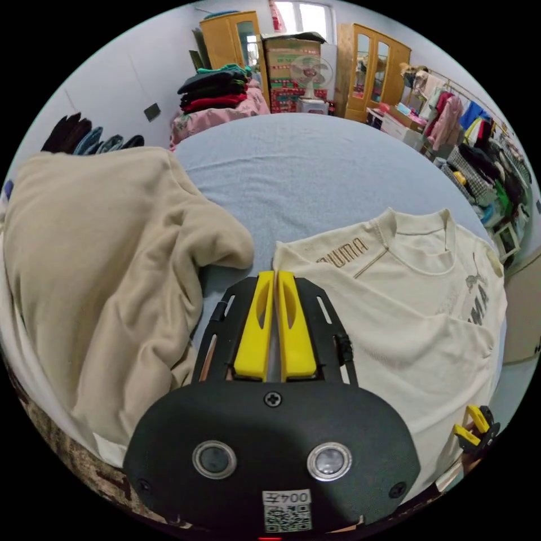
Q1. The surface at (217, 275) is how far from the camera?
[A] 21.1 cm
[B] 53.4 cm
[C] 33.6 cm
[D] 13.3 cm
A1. A

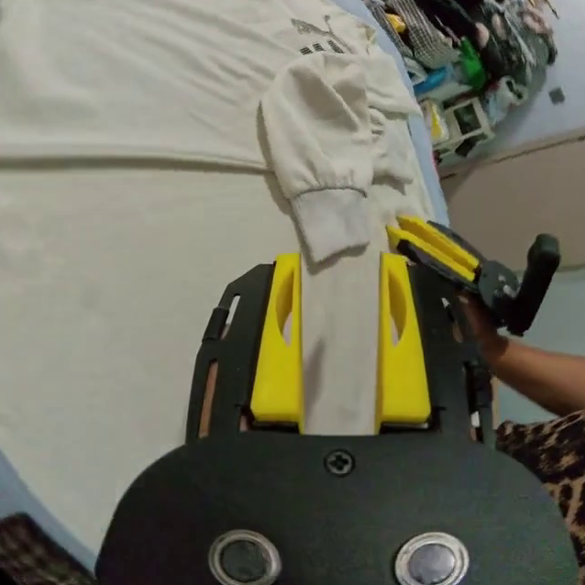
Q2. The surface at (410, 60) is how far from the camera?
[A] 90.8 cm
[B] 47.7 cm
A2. A

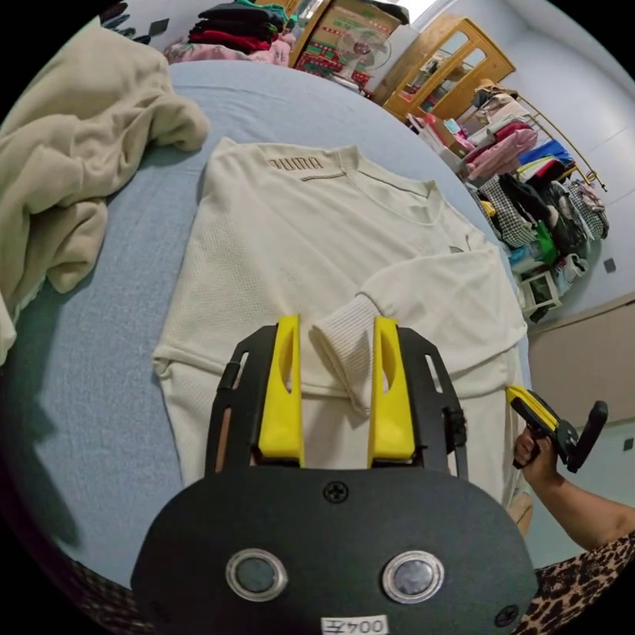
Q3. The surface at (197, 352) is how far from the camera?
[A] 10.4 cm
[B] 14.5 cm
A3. B

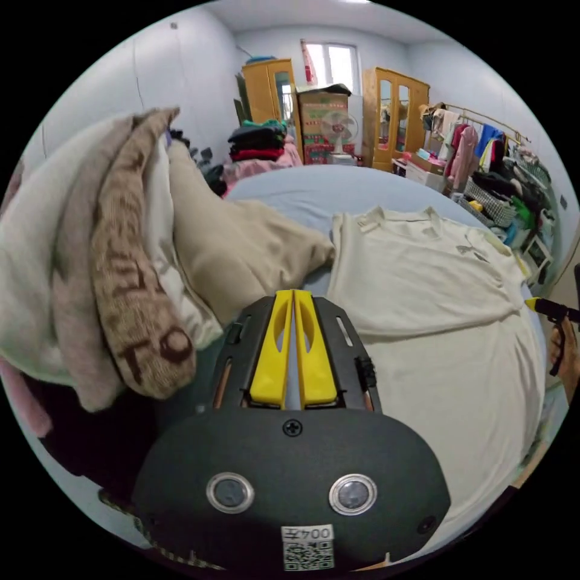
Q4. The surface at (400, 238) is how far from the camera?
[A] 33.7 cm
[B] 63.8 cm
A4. A

